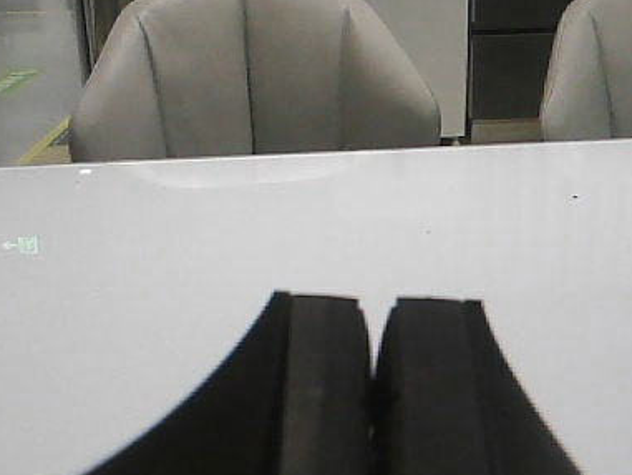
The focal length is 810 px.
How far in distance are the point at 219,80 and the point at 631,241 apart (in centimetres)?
69.7

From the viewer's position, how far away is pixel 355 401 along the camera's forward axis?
0.310 feet

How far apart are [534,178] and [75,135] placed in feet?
1.922

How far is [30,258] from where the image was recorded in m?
0.681

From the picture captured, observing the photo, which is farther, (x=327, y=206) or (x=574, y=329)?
(x=327, y=206)

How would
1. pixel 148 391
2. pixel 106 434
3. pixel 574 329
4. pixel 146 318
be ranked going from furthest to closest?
pixel 146 318 → pixel 574 329 → pixel 148 391 → pixel 106 434

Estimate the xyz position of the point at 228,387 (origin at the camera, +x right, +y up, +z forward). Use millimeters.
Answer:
(-10, -17, 94)

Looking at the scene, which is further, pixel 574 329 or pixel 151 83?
pixel 151 83

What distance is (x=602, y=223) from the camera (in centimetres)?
69.4

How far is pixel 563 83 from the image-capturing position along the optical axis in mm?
1042

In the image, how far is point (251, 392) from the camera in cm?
9.3

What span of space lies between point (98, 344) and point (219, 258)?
0.142 meters

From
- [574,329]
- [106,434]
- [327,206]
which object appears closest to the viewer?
[106,434]

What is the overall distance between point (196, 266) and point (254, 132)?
22.85 inches

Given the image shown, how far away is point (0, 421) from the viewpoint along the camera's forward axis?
1.551 ft

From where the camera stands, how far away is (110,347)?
54.0 centimetres

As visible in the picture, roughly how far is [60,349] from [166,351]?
68mm

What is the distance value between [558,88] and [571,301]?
21.65 inches

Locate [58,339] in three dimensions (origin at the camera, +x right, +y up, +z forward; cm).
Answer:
(-16.6, -6.5, 55.3)

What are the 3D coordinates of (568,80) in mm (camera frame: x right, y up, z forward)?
(333, 206, 1043)

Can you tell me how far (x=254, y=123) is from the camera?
1202mm

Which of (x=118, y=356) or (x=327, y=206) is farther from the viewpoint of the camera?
(x=327, y=206)

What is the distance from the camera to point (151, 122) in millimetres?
1130
